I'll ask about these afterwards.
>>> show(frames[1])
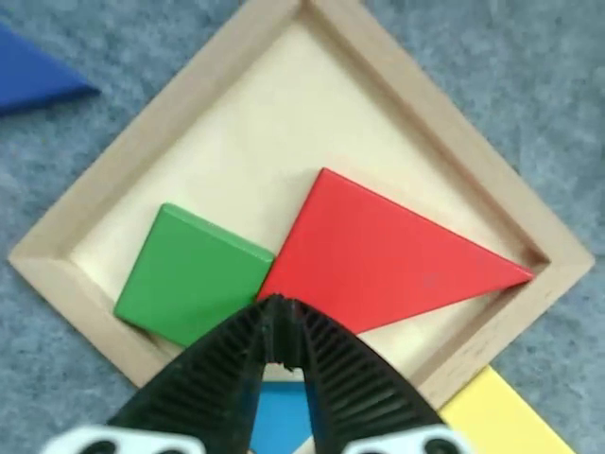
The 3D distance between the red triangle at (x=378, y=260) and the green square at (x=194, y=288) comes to 5.4 cm.
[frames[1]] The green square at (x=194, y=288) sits 12.3 cm from the camera.
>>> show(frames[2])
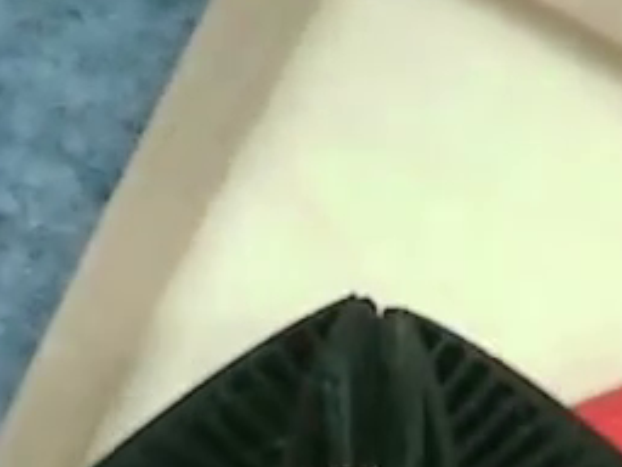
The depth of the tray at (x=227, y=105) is 13.6 cm.
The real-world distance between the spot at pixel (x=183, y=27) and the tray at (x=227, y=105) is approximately 1.4 cm.
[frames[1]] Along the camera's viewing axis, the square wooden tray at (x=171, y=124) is 11.9 cm out.
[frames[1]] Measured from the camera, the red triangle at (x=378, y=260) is 12.2 cm away.
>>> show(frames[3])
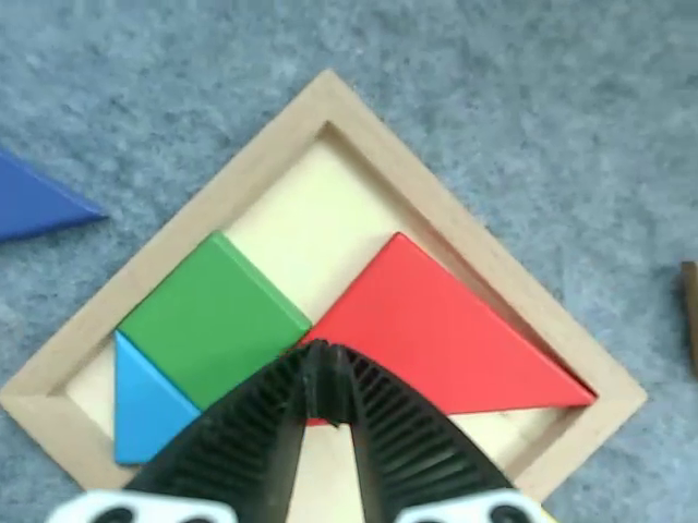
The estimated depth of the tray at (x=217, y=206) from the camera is 12.8 cm.
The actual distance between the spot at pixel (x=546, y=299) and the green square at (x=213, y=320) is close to 8.7 cm.
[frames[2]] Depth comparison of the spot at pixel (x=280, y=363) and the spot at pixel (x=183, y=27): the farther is the spot at pixel (x=183, y=27).
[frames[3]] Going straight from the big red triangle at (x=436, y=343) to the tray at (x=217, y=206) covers 6.7 cm.
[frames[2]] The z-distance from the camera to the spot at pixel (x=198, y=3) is 14.1 cm.
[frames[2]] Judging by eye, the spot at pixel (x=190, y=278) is 15.0 cm from the camera.
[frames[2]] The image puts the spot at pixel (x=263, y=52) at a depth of 13.3 cm.
